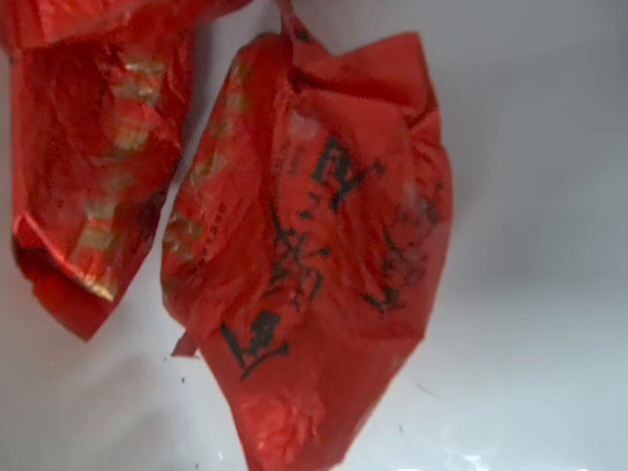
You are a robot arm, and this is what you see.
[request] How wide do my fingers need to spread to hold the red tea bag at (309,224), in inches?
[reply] Around 2.4 inches.
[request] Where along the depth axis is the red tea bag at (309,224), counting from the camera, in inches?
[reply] Around 4.2 inches.
